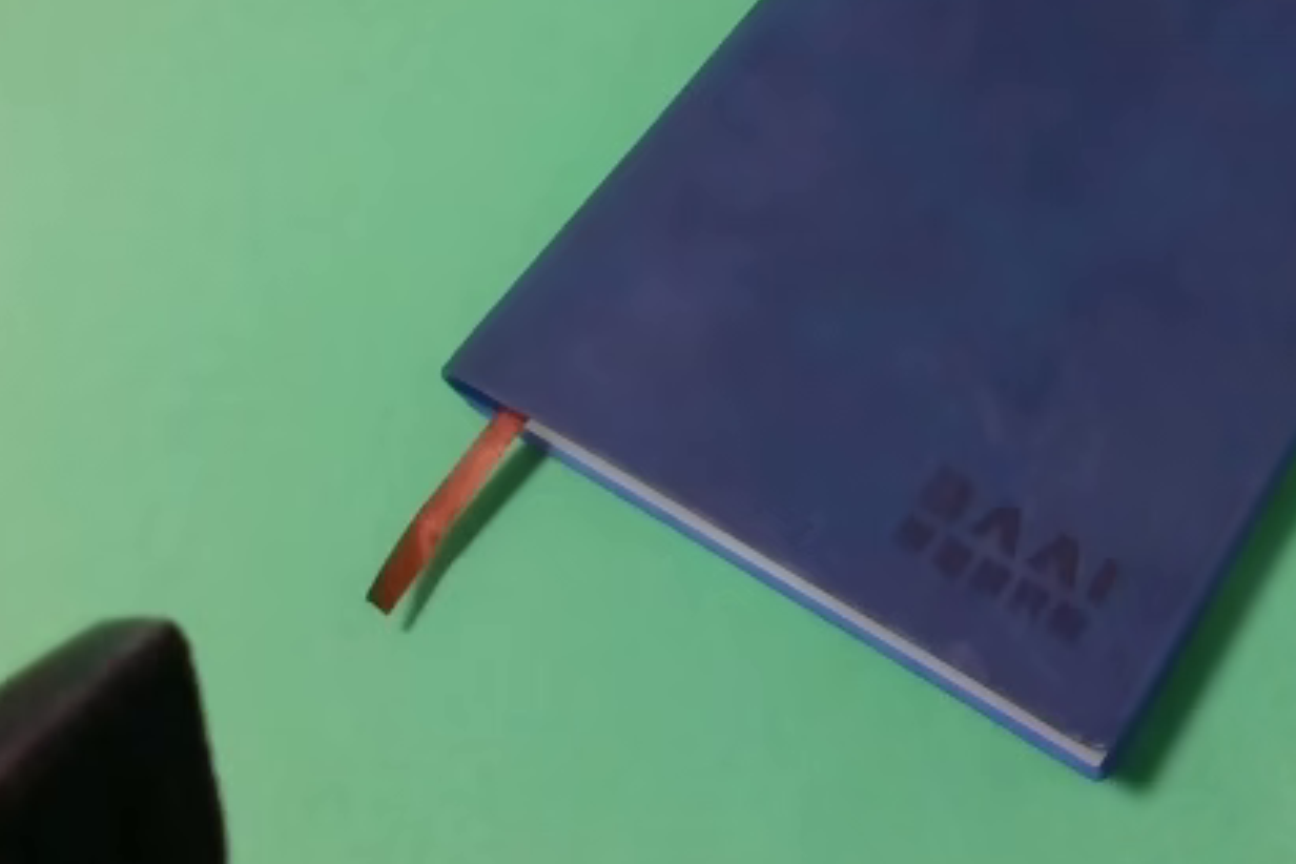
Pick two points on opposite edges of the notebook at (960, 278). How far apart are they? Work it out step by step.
True size ≈ 15.3 cm
Endpoints: (669, 108), (1284, 468)
Apparent size = √((1284 - 669)² + (468 - 108)²) = 713 px
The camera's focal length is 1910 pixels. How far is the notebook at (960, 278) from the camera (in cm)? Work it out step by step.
Depth = focal length × true size / apparent size = 1910 × 15.3 / 713 = 41.0 cm
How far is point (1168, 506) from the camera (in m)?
0.365
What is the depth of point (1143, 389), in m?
0.379
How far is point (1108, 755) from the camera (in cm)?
34.0
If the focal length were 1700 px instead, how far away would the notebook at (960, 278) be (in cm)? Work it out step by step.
Depth = focal length × true size / apparent size = 1700 × 15.3 / 713 = 36.5 cm
